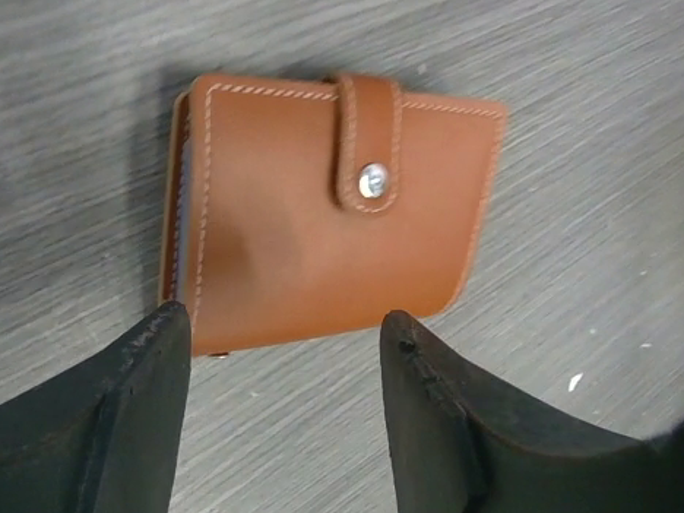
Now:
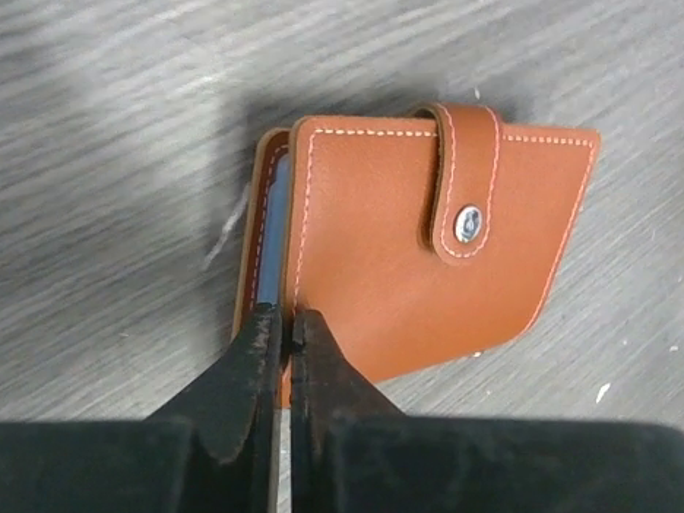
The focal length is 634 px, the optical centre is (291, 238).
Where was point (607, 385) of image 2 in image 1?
[579, 374]
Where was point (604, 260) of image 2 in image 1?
[561, 243]
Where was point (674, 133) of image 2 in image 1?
[619, 125]
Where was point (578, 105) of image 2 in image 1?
[519, 89]
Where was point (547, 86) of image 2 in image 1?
[488, 69]
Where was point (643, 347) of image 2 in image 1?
[613, 339]
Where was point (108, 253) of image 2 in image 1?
[92, 177]
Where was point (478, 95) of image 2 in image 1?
[421, 71]
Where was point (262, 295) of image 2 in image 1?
moved
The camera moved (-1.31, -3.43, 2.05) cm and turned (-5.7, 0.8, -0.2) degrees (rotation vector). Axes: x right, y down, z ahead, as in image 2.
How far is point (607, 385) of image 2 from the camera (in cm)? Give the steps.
In image 1: (579, 374)
Lens distortion: small
Without the rotation = (579, 374) rotated by (5.7, -0.8, 0.2) degrees = (563, 310)
Parallax in y = 310 - 385 = -75 px
Pixels from centre = 310 - 238 = 72 px
Depth = (focal length * move down - pixels from centre * move ahead) / parallax = (634 * (-3.43) - 72 * 2.05) / (-75) = (-2174.62 - 147.6) / (-75) = -2322.22 / (-75) = 31.0 cm
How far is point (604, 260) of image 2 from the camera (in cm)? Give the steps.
In image 1: (561, 243)
Lens distortion: small
Without the rotation = (561, 243) rotated by (5.7, -0.8, 0.2) degrees = (552, 181)
Parallax in y = 181 - 260 = -79 px
Pixels from centre = 181 - 238 = -57 px
Depth = (focal length * move down - pixels from centre * move ahead) / parallax = (634 * (-3.43) - (-57) * 2.05) / (-79) = (-2174.62 - (-116.85)) / (-79) = -2057.77 / (-79) = 26.0 cm
